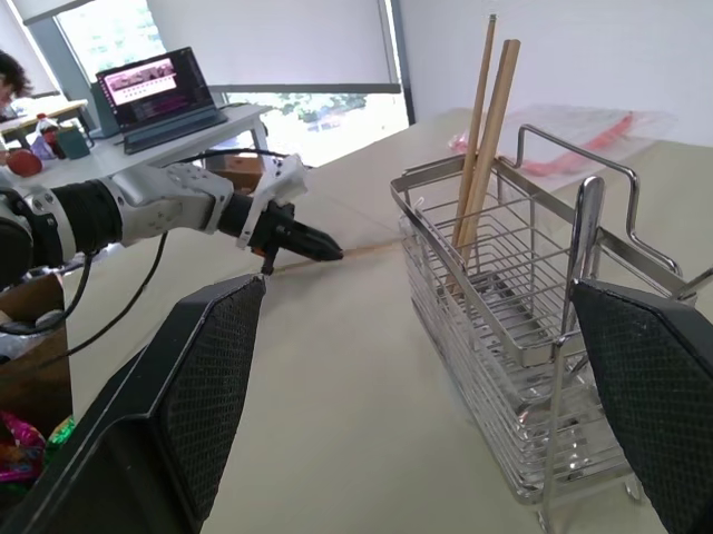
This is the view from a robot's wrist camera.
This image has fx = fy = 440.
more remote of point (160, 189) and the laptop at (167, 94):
the laptop at (167, 94)
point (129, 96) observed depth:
142.4 centimetres
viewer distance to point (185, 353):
6.5 centimetres
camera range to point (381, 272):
48.8 centimetres
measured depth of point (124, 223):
39.1 centimetres
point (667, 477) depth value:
6.9 centimetres
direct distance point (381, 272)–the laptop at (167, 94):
130.3 centimetres
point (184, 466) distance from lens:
6.3 centimetres
